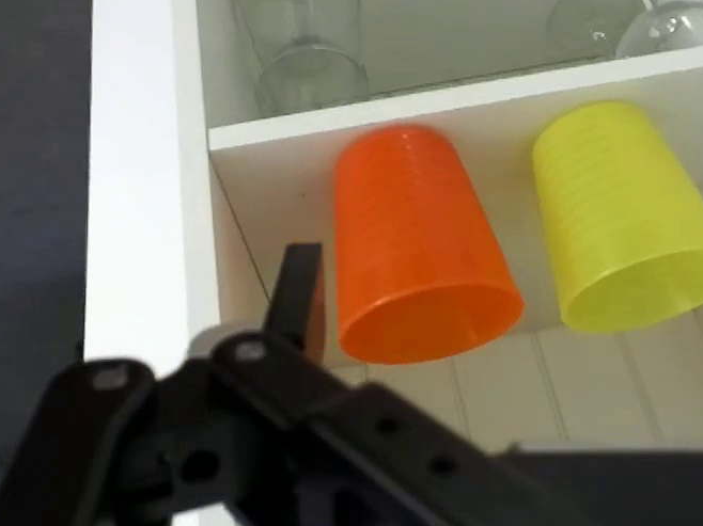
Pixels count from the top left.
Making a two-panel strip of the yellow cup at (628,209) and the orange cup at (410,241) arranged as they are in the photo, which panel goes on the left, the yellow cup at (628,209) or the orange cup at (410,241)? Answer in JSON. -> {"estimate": "the orange cup"}
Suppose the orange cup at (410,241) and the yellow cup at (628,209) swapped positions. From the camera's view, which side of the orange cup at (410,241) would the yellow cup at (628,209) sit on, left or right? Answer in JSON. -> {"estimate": "left"}
